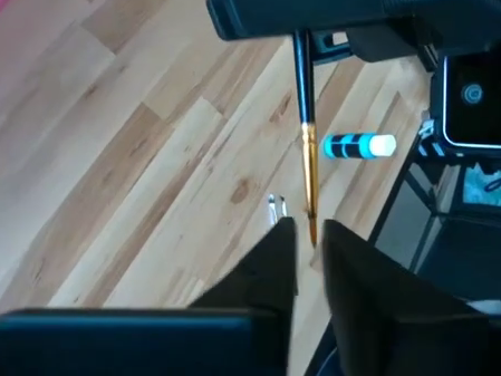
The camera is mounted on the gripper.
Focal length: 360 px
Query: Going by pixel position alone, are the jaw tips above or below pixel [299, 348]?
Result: In the photo, the jaw tips are above pixel [299, 348].
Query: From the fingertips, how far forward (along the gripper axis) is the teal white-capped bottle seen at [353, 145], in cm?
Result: Approximately 37.1 centimetres.
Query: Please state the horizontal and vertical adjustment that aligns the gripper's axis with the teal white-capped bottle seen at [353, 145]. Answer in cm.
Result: You'd move 9.0 centimetres right and 6.8 centimetres down.
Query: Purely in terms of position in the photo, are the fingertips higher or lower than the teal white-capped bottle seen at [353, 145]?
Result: The fingertips are lower in the photo.
